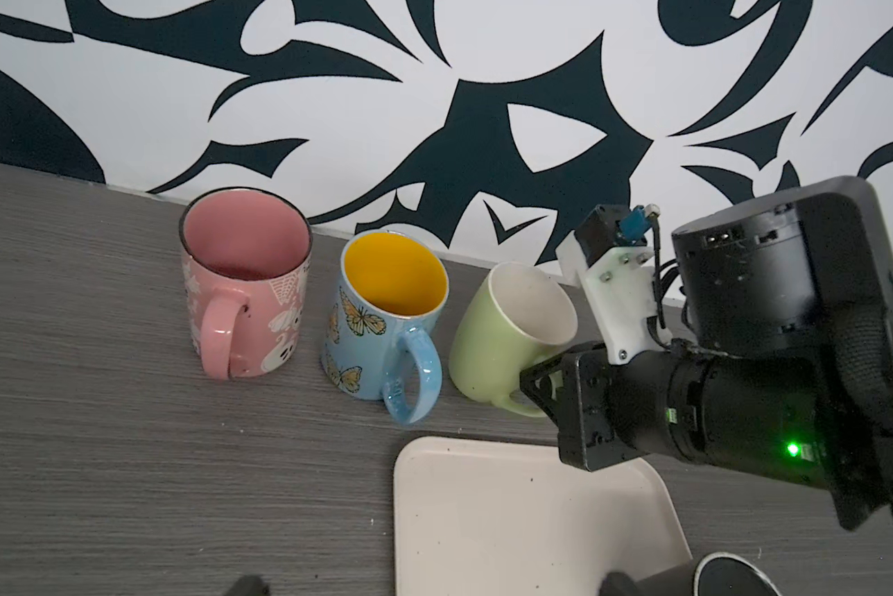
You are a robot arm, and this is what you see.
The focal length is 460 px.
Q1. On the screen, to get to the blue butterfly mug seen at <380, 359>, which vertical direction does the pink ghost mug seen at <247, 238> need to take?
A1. down

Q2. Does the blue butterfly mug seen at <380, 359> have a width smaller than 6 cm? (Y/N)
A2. N

